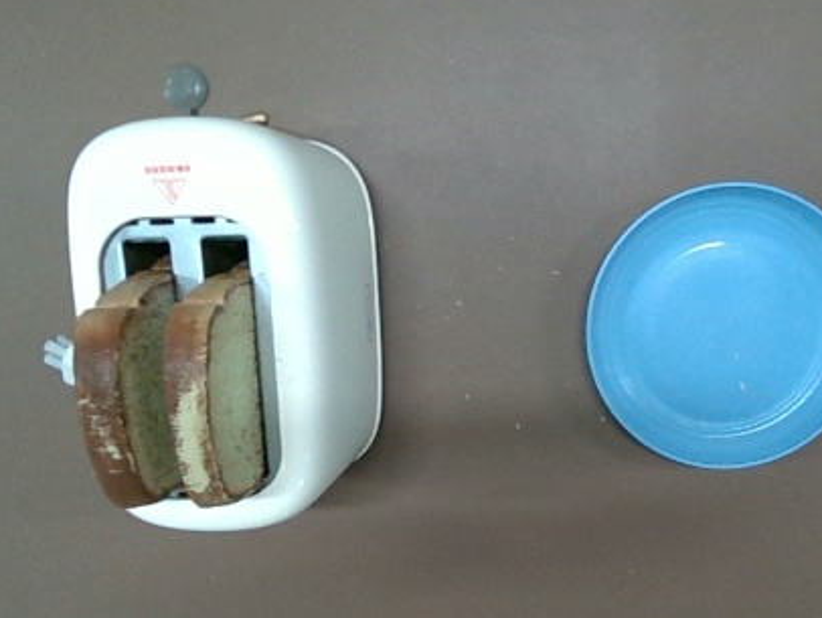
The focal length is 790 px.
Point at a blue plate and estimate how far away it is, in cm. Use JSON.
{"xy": [731, 300], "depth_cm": 55.6}
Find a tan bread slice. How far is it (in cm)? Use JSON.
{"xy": [211, 361], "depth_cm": 35.0}
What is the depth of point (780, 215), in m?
0.536
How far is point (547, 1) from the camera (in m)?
0.527
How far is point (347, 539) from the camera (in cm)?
60.3
